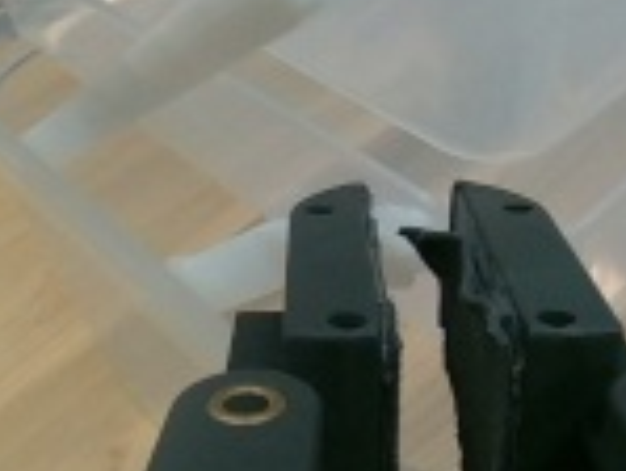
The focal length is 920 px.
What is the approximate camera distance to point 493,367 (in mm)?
89

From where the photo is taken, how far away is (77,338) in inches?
11.15

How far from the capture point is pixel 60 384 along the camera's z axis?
27.1 centimetres

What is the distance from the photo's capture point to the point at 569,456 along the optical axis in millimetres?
84
